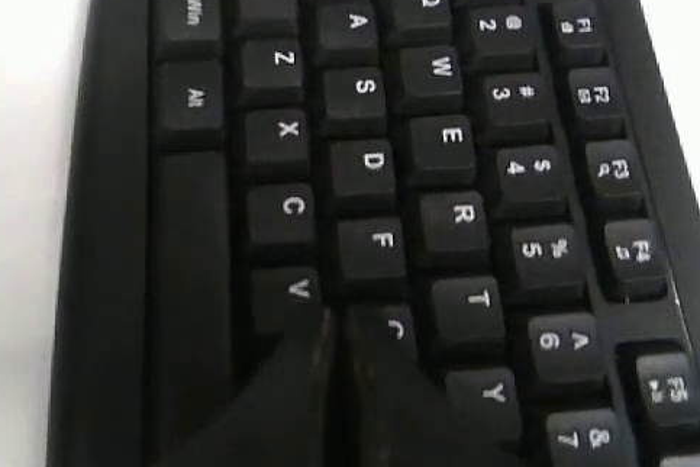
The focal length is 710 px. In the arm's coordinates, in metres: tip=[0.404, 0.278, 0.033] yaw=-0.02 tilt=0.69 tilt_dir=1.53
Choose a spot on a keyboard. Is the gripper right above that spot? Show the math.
Keyboard: at (367, 99)
Going straight down, the gripper lands at: (330, 403)
Offset right in the picture ≈ 0.007 m
Offset up in the picture ≈ 0.069 m
Picture right, in the arm's axes = (cos(yaw), sin(yaw)) = (cos(-0.02), sin(-0.02)) = (1.000, -0.020)
Picture up, in the arm's axes = (-sin(yaw), cos(yaw)) = (0.020, 1.000)
Move = offset right · picture right + offset up · picture up = 0.007 · (1.000, -0.020) + 0.069 · (0.020, 1.000) = (0.008, 0.069) m
Target = tip + move = (0.404, 0.278) + (0.008, 0.069) = (0.412, 0.347) m
Distance to move = √(0.008² + 0.069²) = 0.069 m
Lined up (within 0.02 m)? 0.069 ≥ 0.02, so no
